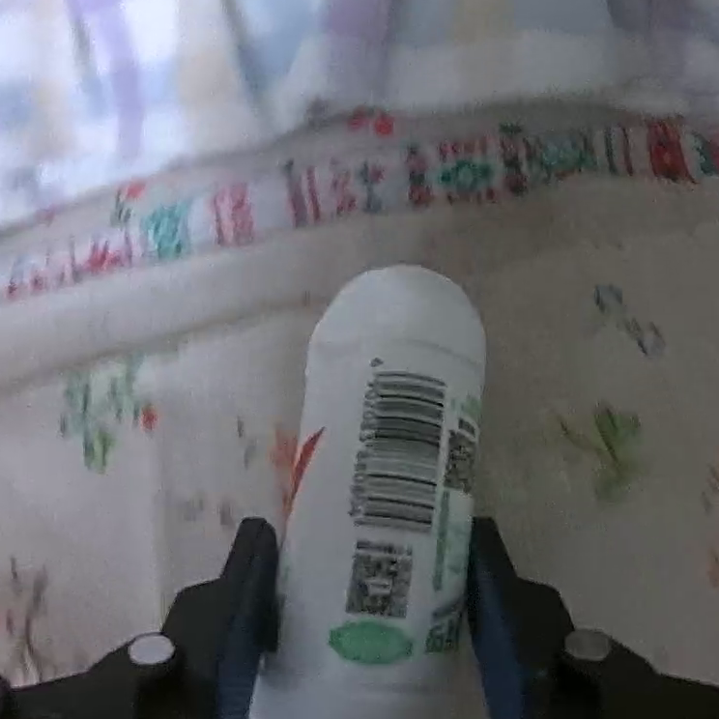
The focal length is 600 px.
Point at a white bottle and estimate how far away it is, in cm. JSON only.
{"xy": [355, 694], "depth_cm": 8.8}
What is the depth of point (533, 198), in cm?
15.9
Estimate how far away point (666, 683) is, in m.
0.069
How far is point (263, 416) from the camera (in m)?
0.145
